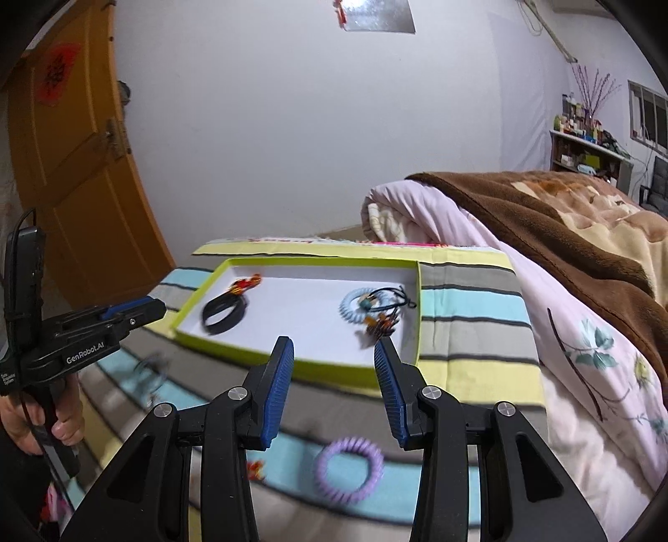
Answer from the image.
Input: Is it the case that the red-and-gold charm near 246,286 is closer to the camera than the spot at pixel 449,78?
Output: Yes
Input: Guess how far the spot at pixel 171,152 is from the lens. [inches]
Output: About 38.2 in
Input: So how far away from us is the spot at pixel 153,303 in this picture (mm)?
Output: About 188 mm
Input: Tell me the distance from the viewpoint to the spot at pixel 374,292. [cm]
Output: About 29.4 cm
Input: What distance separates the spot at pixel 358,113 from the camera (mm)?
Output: About 1063 mm
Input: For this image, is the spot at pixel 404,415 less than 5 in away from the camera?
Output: Yes
